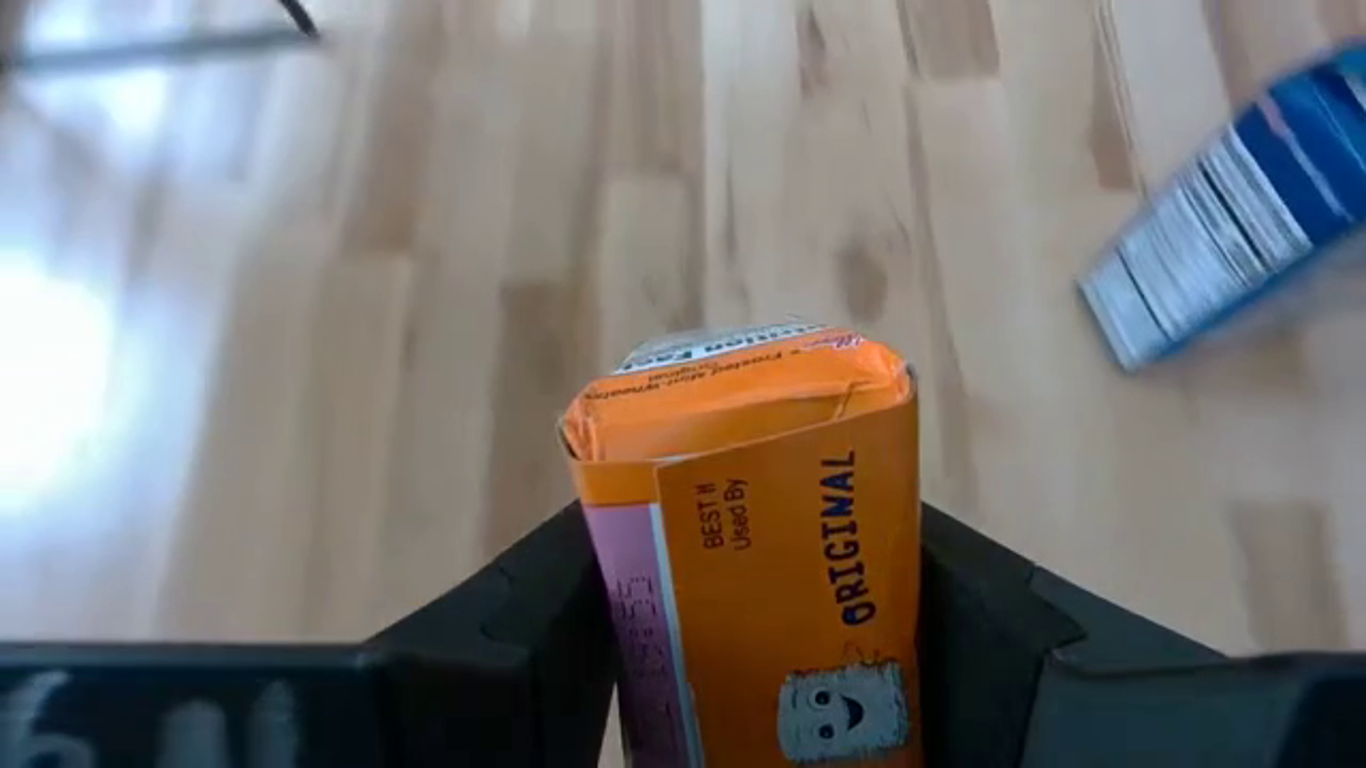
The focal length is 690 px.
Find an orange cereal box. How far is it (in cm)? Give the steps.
Position in the image: (741, 446)
Edges: (597, 547), (919, 544)
Apparent size = sqrt((919 - 597)^2 + (547 - 544)^2) = 322 px
True size ≈ 3.5 cm
Distance from the camera = focal length * true size / apparent size = 690 * 3.5 / 322 = 7.5 cm
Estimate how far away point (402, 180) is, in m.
0.326
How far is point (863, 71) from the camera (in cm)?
31.4
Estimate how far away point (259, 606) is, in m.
0.271
